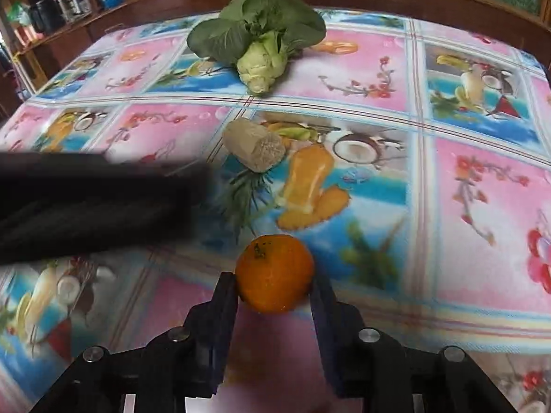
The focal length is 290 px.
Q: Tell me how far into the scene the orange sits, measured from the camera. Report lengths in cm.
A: About 10.8 cm
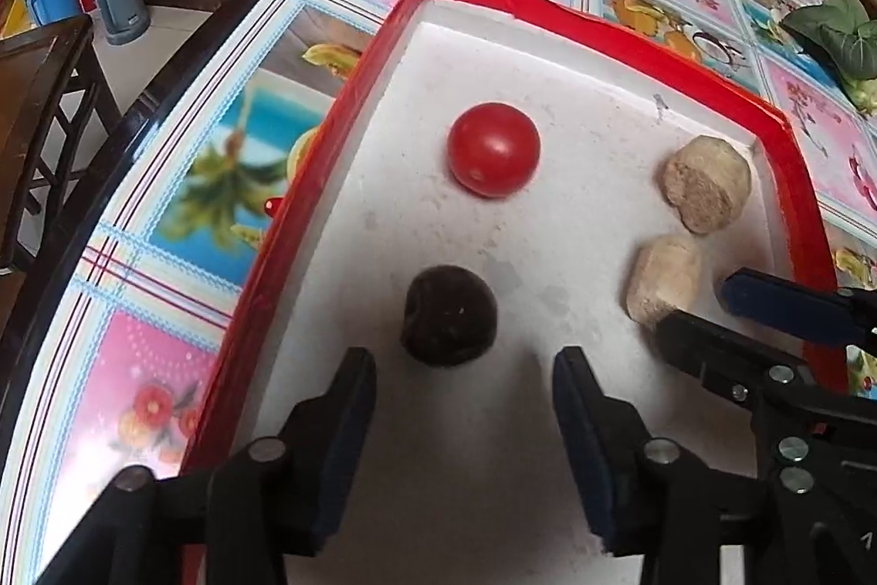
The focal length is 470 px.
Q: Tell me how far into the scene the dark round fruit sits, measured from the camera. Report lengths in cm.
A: About 11.8 cm
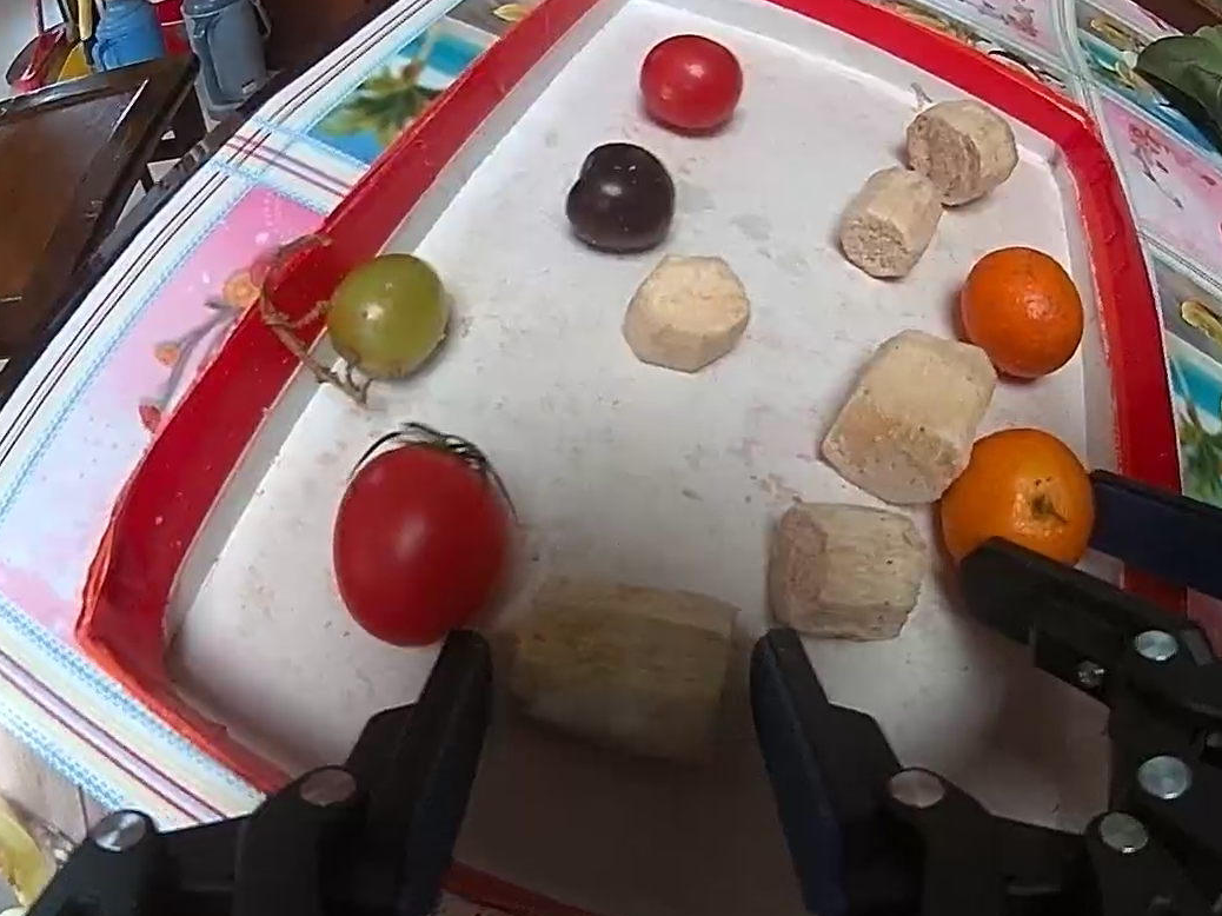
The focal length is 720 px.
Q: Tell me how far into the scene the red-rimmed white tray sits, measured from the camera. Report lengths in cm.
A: About 18.6 cm
